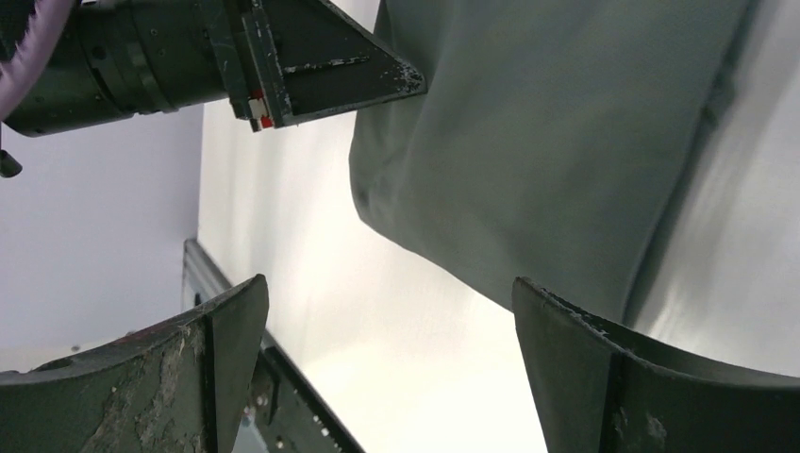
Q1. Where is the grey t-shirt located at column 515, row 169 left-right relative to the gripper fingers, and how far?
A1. Right by 63mm

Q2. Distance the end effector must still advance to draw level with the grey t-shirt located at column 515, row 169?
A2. 76mm

